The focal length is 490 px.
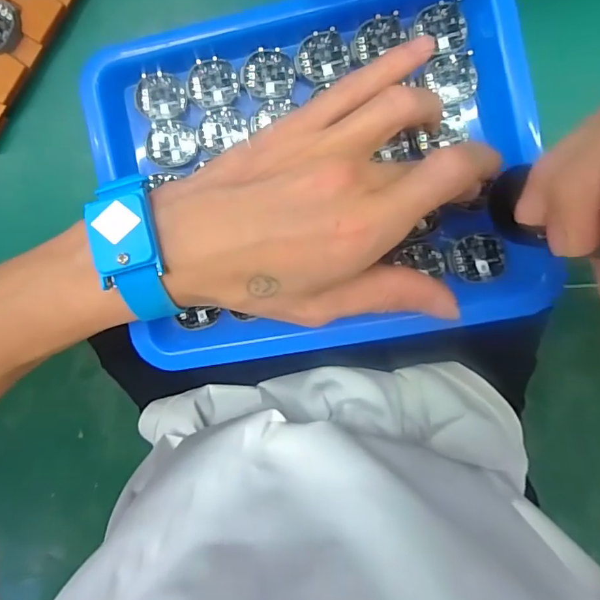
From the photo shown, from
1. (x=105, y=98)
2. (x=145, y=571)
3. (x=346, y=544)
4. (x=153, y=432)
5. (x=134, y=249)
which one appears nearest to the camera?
(x=134, y=249)

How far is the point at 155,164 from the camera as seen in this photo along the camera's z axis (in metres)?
0.247

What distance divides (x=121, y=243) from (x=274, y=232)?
61 mm

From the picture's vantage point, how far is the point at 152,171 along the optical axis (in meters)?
0.246

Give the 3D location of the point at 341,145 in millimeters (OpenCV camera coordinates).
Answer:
(16, -63, 191)

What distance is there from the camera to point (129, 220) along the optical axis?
18.3 centimetres

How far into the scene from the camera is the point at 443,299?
22.4 cm

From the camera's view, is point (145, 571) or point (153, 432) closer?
point (145, 571)

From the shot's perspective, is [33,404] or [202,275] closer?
[202,275]

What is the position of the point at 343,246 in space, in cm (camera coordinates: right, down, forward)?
(1.5, -2.3, 19.0)

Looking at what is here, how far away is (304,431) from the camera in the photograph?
1.218ft

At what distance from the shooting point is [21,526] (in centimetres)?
116.6

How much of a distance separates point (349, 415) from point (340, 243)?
27.3 centimetres

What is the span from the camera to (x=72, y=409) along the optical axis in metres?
1.177

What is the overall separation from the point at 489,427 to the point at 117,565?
1.016 ft

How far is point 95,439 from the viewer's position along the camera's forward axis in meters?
1.193

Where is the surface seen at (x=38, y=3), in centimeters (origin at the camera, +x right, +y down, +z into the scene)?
(-14.1, -16.1, 22.0)

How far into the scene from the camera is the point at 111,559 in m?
0.246

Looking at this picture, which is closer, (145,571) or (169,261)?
(169,261)

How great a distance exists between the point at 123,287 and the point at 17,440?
116.3cm

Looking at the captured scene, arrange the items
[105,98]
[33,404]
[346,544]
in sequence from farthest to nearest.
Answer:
[33,404] > [346,544] > [105,98]

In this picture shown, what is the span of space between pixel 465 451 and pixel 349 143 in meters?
0.326

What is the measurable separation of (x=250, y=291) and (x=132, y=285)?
1.97 inches
